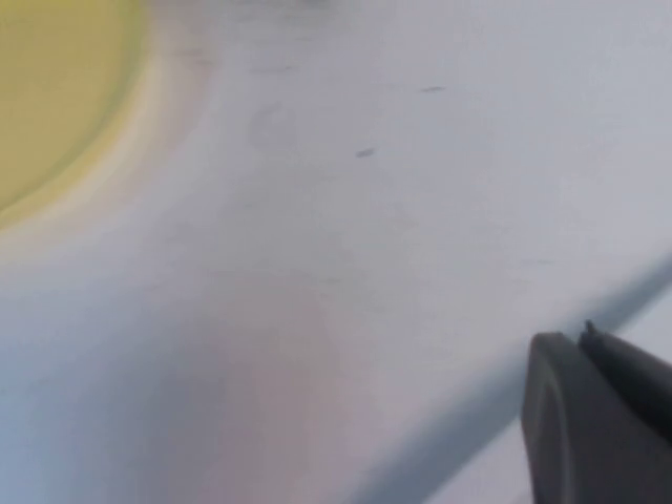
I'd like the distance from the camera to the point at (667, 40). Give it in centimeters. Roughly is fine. Approximately 33 cm.
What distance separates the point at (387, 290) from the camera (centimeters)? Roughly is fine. Its depth is about 28 cm.
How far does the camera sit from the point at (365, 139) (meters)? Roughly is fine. Looks like 0.32 m.
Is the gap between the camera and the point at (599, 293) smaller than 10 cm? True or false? False
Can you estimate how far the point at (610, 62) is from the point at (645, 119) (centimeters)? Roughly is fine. Best guess: 4 cm.
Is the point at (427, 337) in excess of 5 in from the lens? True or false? True
